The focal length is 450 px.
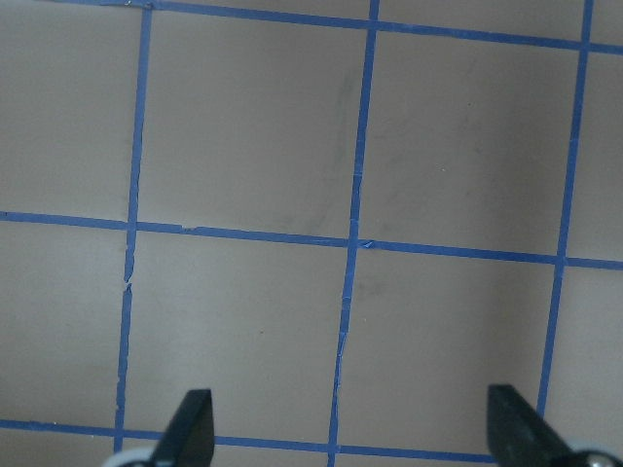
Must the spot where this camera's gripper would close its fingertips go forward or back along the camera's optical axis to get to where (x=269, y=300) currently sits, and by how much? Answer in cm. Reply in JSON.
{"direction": "forward", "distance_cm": 34.5}

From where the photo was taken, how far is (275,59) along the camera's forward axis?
0.487 m

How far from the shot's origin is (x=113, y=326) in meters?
0.503

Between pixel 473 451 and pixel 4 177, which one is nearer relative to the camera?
pixel 4 177

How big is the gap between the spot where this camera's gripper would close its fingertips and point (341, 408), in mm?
383

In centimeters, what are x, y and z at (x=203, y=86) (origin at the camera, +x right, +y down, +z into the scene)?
(-11.7, -16.1, 48.7)

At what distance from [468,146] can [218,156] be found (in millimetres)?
275

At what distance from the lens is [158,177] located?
49.3cm

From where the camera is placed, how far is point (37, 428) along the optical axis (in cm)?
50.8

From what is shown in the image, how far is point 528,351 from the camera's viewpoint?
0.517 metres

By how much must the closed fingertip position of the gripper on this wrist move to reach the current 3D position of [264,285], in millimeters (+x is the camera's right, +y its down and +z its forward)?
(-66, -2, 344)

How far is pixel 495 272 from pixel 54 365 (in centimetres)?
50.7

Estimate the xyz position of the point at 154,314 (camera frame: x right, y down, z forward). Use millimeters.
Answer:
(-177, 89, 503)

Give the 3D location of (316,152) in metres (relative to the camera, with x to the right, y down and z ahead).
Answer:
(0.004, -0.091, 0.496)

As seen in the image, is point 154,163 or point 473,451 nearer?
point 154,163

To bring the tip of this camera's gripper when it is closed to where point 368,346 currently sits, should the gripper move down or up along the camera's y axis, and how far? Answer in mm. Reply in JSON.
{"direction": "down", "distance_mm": 69}

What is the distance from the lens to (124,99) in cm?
48.6

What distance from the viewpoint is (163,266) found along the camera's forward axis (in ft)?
1.640

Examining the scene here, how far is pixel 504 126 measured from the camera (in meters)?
0.499

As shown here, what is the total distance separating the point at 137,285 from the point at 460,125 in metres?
0.398

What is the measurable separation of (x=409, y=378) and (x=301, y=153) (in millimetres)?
283

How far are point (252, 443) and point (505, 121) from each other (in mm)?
461

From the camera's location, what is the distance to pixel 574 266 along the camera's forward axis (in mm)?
511

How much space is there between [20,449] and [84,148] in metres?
0.349
